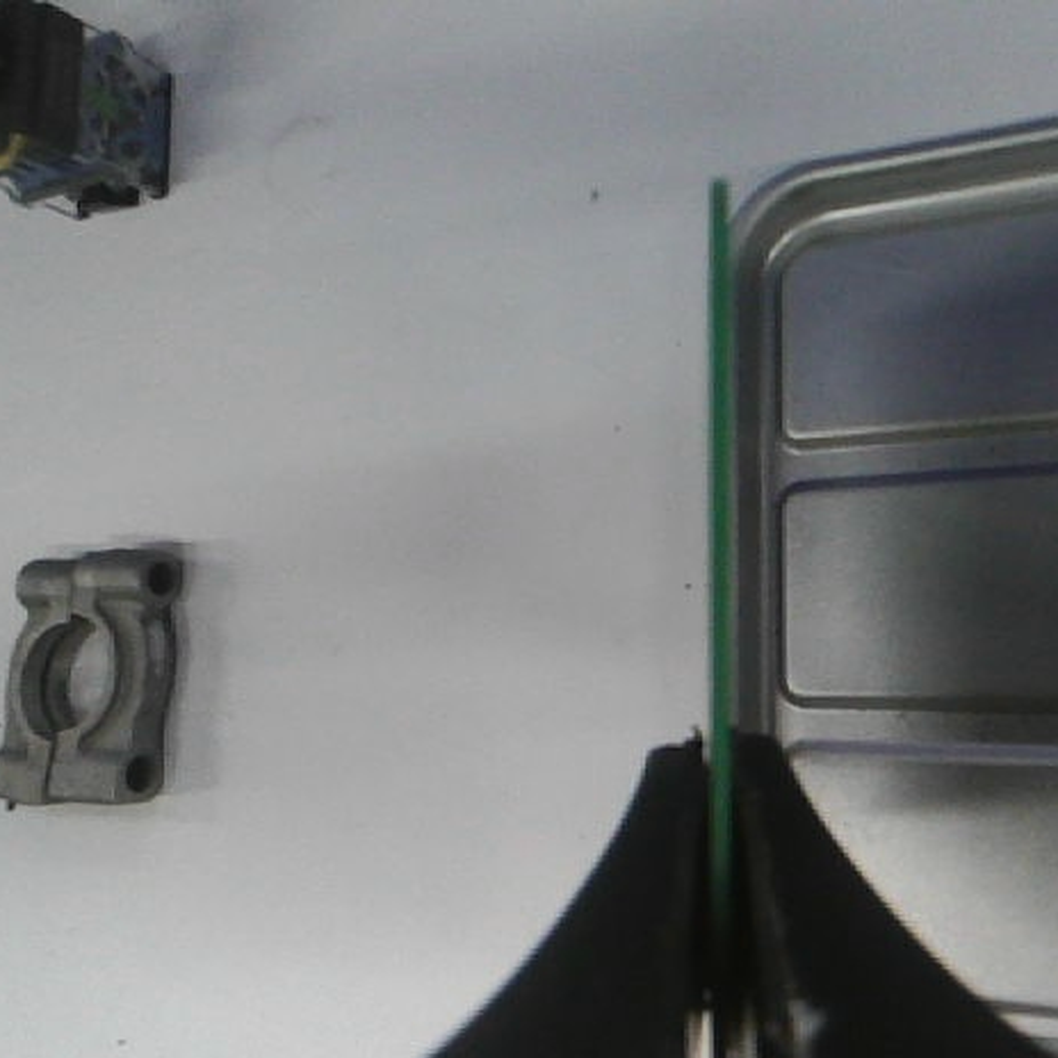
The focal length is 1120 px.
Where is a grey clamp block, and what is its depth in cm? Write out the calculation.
Location: (83, 678)
Endpoints: (73, 802), (104, 551)
Size in the image = √((104 - 73)² + (802 - 551)²) = 253 px
Actual size ≈ 5.3 cm
Depth = focal length × actual size / size in the image = 1120 × 5.3 / 253 = 23.5 cm
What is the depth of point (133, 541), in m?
0.257
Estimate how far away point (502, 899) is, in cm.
20.9
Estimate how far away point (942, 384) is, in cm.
19.1
